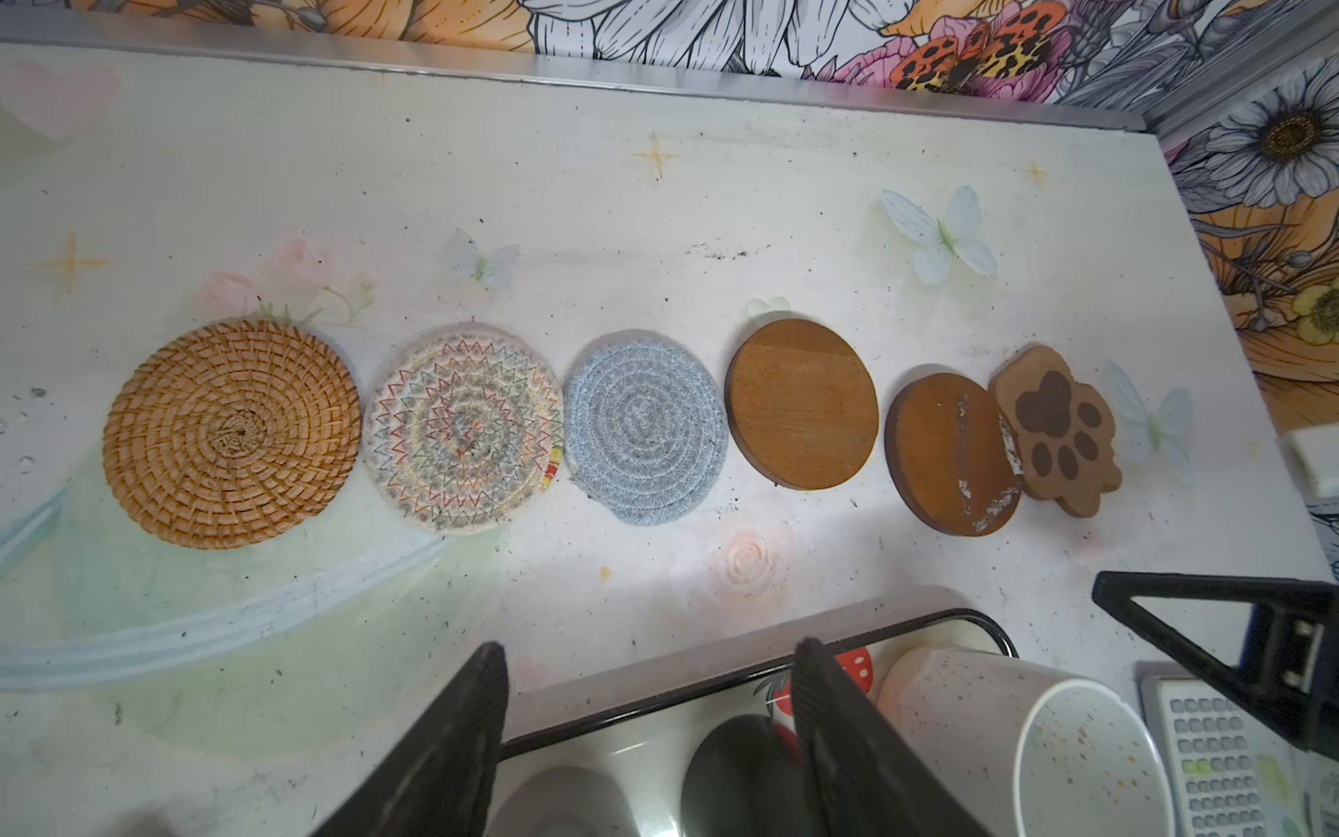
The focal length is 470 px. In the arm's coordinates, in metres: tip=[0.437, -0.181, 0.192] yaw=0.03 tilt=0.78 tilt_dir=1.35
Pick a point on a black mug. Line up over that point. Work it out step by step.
Black mug: pixel (740, 783)
Where the gripper would land: (572, 597)
Gap right in the image ≈ 0.075 m
Gap up in the image ≈ -0.073 m
Image right, in the arm's axes = (cos(yaw), sin(yaw)) = (cos(0.03), sin(0.03)) = (1.000, 0.030)
Image up, in the arm's axes = (-sin(yaw), cos(yaw)) = (-0.030, 1.000)
Move = gap right × image right + gap up × image up = 0.075 × (1.000, 0.030) + (-0.073) × (-0.030, 1.000) = (0.077, -0.071) m
Goal = tip + move = (0.437, -0.181) + (0.077, -0.071) = (0.514, -0.252) m
Distance to move = √(0.077² + (-0.071)²) = 0.105 m
Lined up before the move (within 0.02 m)? 0.105 ≥ 0.02, so no
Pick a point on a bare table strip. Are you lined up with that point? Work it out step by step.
Bare table strip: pixel (653, 579)
Where the gripper would land: (572, 597)
Gap right in the image ≈ 0.046 m
Gap up in the image ≈ 0.008 m
Image right, in the arm's axes = (cos(yaw), sin(yaw)) = (cos(0.03), sin(0.03)) = (1.000, 0.030)
Image up, in the arm's axes = (-sin(yaw), cos(yaw)) = (-0.030, 1.000)
Move = gap right × image right + gap up × image up = 0.046 × (1.000, 0.030) + 0.008 × (-0.030, 1.000) = (0.046, 0.009) m
Goal = tip + move = (0.437, -0.181) + (0.046, 0.009) = (0.483, -0.172) m
Distance to move = √(0.046² + 0.009²) = 0.047 m
Lined up (within 0.02 m)? 0.047 ≥ 0.02, so no
